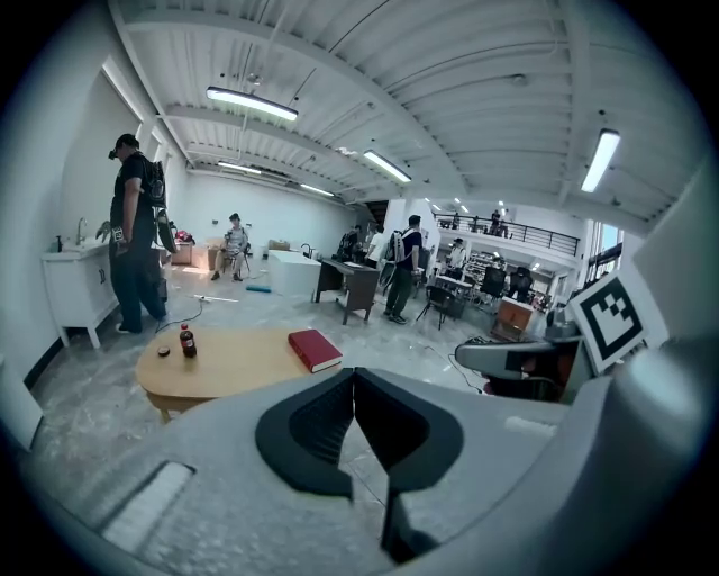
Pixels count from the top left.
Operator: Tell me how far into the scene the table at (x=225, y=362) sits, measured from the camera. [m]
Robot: 0.62 m
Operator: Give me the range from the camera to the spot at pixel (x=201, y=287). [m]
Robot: 2.22 m
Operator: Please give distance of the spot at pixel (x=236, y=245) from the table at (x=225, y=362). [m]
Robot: 3.11 m
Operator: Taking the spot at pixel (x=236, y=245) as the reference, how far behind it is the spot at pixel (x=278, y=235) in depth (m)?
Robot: 2.04 m
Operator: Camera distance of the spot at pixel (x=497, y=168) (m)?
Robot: 2.04 m
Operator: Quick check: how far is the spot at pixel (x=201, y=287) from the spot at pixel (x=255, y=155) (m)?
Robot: 3.67 m
